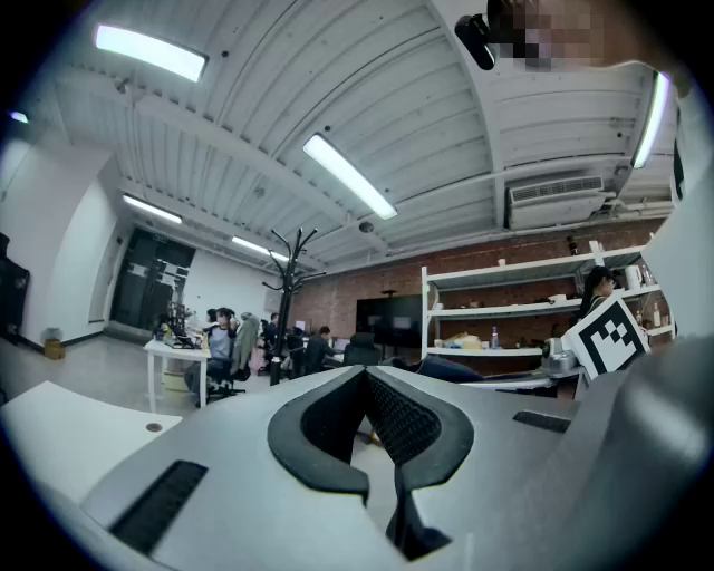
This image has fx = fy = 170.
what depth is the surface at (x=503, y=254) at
Close to 2.03 m.
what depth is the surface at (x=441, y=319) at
Close to 2.38 m.
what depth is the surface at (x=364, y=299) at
Close to 2.90 m.
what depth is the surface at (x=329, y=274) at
Close to 4.32 m.
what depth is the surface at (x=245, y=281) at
Close to 4.25 m.
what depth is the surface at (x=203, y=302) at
Close to 3.40 m.
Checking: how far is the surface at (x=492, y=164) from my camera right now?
It's 1.20 m away.
